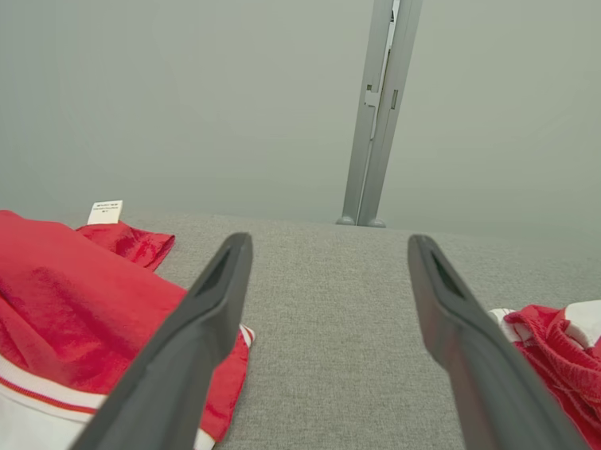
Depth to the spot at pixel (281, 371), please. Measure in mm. 258 mm, roughly.
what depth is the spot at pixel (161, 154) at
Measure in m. Depth: 0.740 m.
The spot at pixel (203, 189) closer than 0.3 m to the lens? No.
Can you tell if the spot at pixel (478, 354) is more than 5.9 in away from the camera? No.
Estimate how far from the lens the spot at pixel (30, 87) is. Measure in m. The spot at pixel (30, 87) sits about 0.685 m away.
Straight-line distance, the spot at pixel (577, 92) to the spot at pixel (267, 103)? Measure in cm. Just about 57.1 cm.
